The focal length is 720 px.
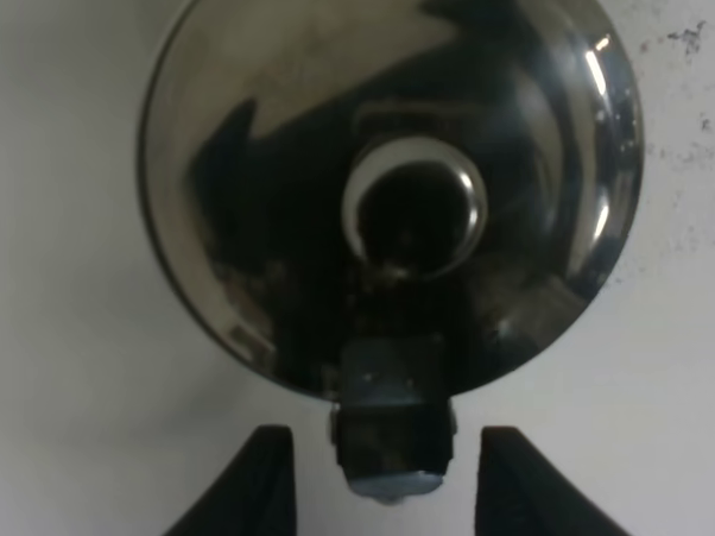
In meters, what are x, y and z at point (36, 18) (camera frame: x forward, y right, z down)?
(0.184, -0.080, -0.062)

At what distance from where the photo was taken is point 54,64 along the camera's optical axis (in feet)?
0.611

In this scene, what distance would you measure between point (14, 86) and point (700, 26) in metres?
0.175

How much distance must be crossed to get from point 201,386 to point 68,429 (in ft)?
0.135

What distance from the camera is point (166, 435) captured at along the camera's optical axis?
0.213 metres

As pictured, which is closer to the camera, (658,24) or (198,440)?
(658,24)

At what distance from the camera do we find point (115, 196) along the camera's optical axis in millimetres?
195

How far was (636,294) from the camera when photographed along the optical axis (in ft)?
0.661

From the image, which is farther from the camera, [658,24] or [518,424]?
[518,424]

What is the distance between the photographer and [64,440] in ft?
0.700

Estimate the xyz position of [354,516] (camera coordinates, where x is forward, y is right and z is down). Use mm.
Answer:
(221, -1, 76)

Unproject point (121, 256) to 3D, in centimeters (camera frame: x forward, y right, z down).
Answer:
(19.9, -6.4, -0.3)

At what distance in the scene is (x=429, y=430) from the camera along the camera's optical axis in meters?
0.110

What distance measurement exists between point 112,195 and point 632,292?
0.145 meters

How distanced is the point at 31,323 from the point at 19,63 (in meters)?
0.070

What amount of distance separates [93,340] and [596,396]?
14.5 cm

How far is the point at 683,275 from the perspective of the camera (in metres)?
0.200

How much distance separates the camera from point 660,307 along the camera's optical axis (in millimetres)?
202

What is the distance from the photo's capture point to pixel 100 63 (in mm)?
186

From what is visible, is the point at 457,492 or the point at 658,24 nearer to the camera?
the point at 658,24

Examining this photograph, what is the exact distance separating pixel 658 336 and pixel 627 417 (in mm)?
26
